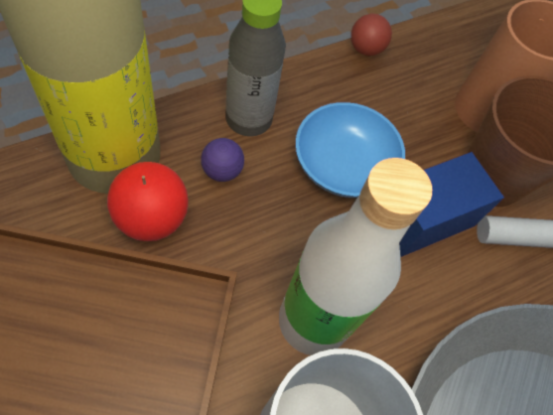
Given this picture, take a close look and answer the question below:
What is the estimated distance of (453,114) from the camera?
58.1 centimetres

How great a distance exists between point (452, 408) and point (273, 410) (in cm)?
18.9

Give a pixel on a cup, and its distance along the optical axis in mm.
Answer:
(538, 131), 520 mm

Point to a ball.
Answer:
(371, 34)

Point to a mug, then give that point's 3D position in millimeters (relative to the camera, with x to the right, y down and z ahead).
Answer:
(333, 406), at (44, 154, 431)

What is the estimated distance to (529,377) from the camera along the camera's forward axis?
1.509ft

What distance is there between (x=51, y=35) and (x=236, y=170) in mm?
209

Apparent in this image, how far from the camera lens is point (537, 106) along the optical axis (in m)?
0.505

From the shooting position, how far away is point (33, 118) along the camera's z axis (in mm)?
1489

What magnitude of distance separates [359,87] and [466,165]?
155mm

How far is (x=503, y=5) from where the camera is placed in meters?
0.664

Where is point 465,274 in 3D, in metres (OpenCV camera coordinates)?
(0.167, 0.060, 0.500)

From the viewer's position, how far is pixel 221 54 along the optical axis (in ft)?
5.466

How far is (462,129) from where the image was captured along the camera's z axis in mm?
573

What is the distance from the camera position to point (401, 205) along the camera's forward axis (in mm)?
256

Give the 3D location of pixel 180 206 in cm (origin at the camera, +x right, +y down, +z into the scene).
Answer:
(-7.9, -0.1, 44.8)

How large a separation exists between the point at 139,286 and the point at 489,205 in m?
0.301
